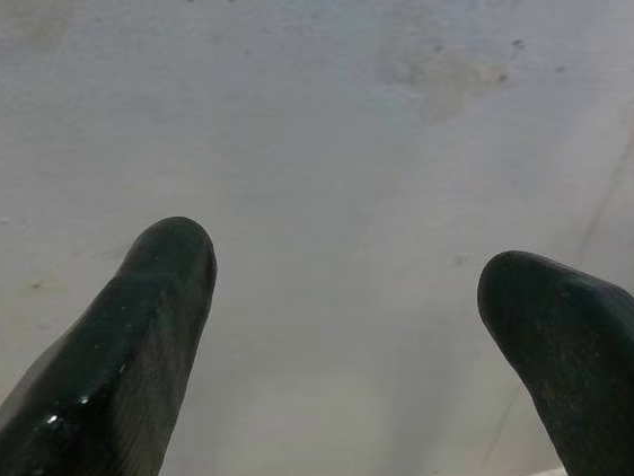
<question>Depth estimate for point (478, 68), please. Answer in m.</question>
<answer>0.355</answer>
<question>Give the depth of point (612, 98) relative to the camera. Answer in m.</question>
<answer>0.405</answer>
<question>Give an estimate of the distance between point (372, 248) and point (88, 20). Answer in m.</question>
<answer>0.278</answer>
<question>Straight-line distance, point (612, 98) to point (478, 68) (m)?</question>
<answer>0.147</answer>
